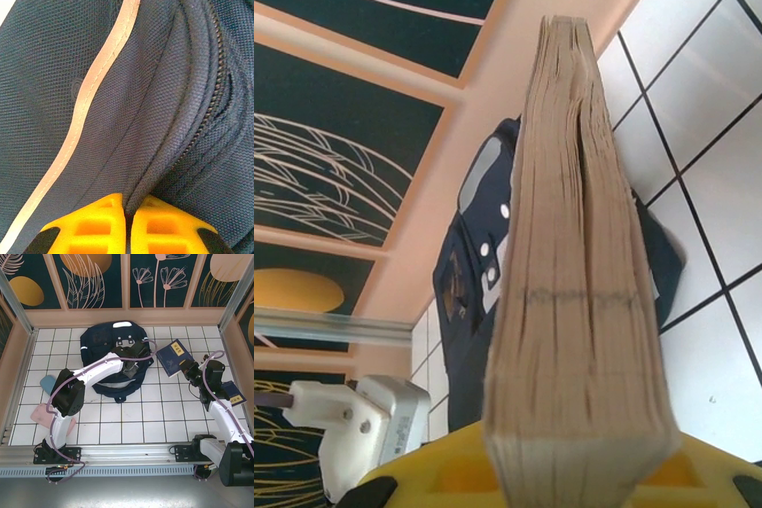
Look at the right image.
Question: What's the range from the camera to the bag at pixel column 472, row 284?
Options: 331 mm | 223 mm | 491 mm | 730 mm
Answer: 491 mm

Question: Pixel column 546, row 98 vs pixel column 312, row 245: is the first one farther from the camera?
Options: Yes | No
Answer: No

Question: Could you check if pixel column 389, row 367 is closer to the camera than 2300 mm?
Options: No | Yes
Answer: Yes

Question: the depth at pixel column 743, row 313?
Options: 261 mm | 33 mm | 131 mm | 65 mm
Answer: 261 mm

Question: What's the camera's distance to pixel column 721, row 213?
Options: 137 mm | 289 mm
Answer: 289 mm

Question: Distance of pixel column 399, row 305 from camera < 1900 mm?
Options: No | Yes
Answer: Yes

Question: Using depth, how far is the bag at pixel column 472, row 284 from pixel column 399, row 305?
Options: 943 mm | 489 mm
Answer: 489 mm

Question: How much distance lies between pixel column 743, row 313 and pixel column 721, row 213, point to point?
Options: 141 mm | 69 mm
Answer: 69 mm

